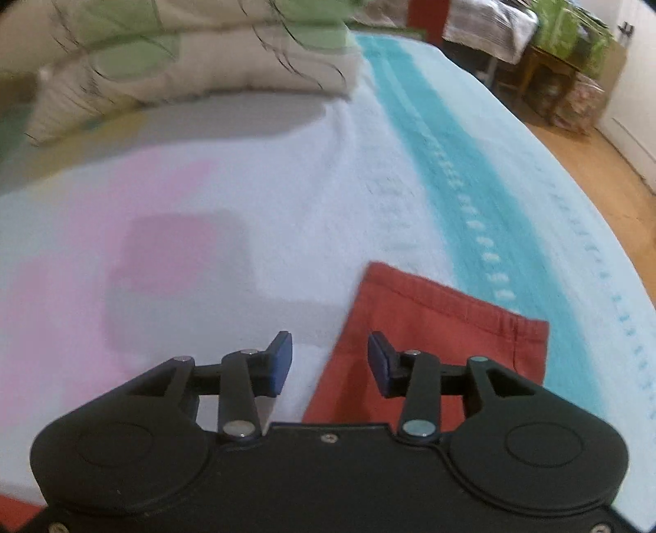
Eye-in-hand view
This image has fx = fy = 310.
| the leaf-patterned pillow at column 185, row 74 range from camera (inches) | 11.1 |
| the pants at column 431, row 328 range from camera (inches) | 6.8 |
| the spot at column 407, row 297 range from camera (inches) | 7.2 |
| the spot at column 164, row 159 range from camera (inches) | 10.2 |
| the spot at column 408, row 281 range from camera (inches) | 7.5 |
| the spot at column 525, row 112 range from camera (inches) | 51.6 |
